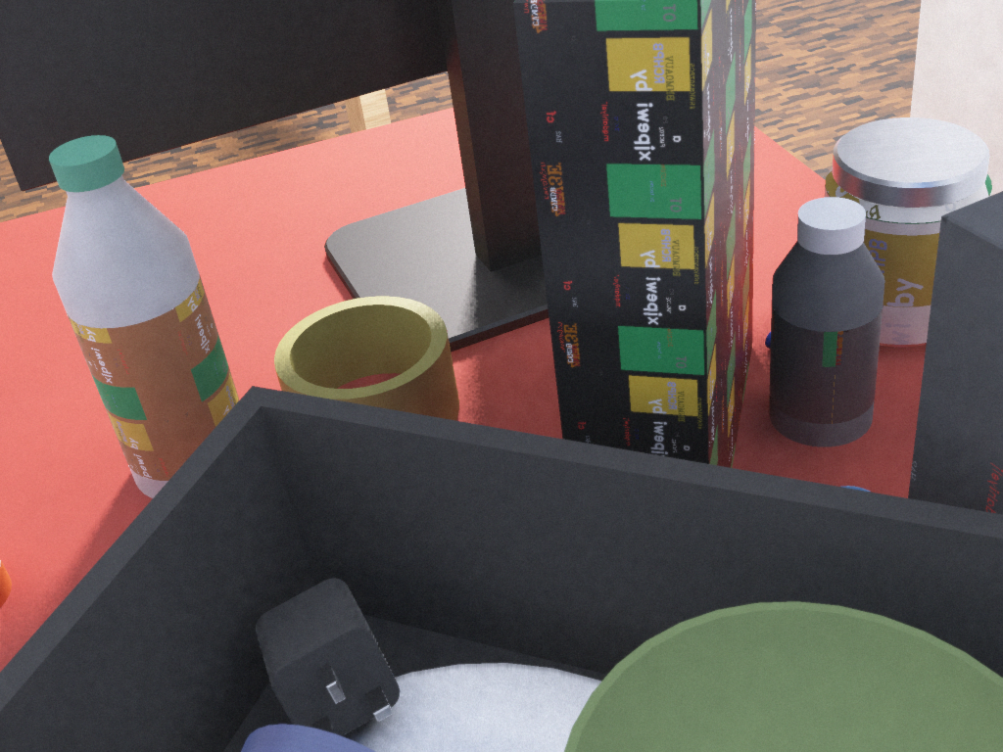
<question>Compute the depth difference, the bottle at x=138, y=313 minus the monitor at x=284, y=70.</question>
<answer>Roughly -100mm.</answer>
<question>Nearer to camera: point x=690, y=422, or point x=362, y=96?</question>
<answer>Point x=690, y=422 sits closer.</answer>
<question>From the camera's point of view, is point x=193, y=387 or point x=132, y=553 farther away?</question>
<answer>The farther one is point x=193, y=387.</answer>
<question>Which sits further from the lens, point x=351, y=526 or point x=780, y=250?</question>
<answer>Point x=780, y=250 is further.</answer>
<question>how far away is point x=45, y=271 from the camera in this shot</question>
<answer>It's 835mm away.</answer>
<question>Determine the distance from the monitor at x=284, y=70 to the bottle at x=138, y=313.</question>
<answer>Roughly 178mm.</answer>
